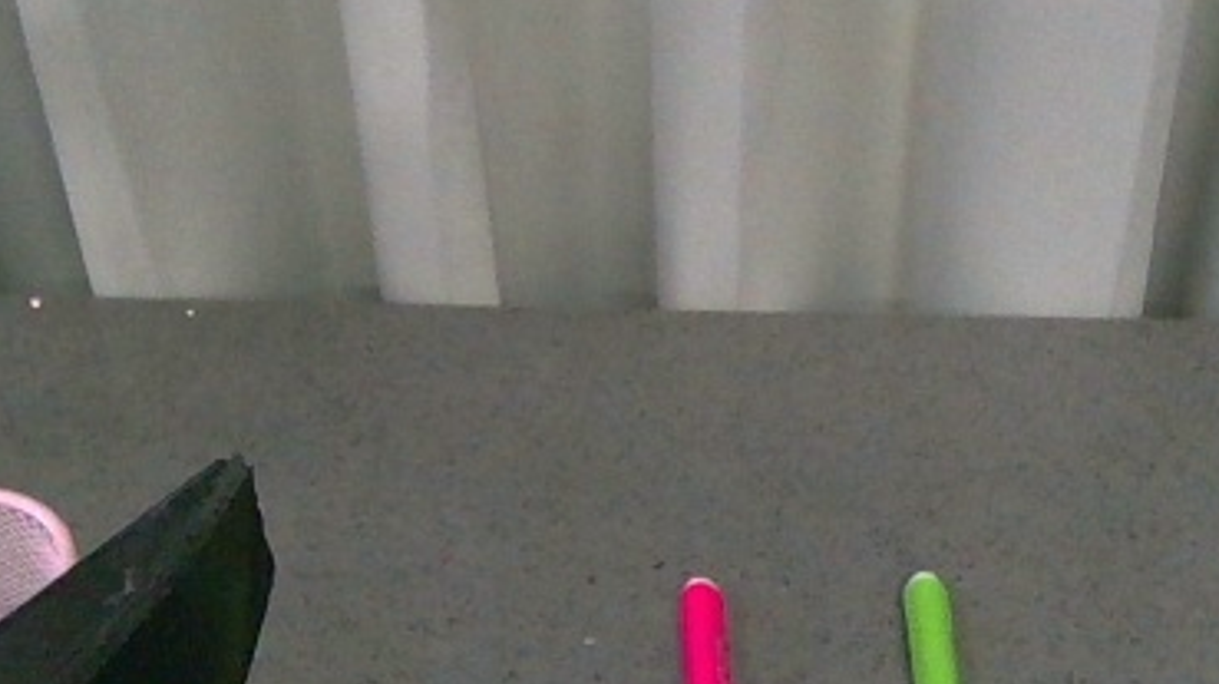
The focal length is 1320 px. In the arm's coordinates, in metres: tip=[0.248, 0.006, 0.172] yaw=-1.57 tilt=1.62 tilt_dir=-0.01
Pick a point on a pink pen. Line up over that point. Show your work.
Pink pen: at (711, 682)
Going straight down, the gripper lands: below the image
Error right in the image ~ -0.004 m
Error up in the image ~ 0.239 m
Image right, in the arm's axes = (cos(yaw), sin(yaw)) = (cos(-1.57), sin(-1.57)) = (0.001, -1.000)
Image up, in the arm's axes = (-sin(yaw), cos(yaw)) = (1.000, 0.001)
Move = error right * image right + error up * image up = -0.004 * (0.001, -1.000) + 0.239 * (1.000, 0.001) = (0.239, 0.004) m
Target = tip + move = (0.248, 0.006) + (0.239, 0.004) = (0.487, 0.010) m
Length of the move = sqrt(0.239**2 + 0.004**2) = 0.239 m
Lined up before the move (within 0.02 m)? 0.239 >= 0.02, so no
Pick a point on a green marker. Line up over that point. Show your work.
Green marker: at (929, 632)
Going straight down, the gripper lands: below the image
Error right in the image ~ 0.072 m
Error up in the image ~ 0.260 m
Image right, in the arm's axes = (cos(yaw), sin(yaw)) = (cos(-1.57), sin(-1.57)) = (0.001, -1.000)
Image up, in the arm's axes = (-sin(yaw), cos(yaw)) = (1.000, 0.001)
Move = error right * image right + error up * image up = 0.072 * (0.001, -1.000) + 0.260 * (1.000, 0.001) = (0.260, -0.072) m
Target = tip + move = (0.248, 0.006) + (0.260, -0.072) = (0.508, -0.066) m
Length of the move = sqrt(0.260**2 + (-0.072)**2) = 0.270 m
Lined up before the move (within 0.02 m)? 0.270 >= 0.02, so no
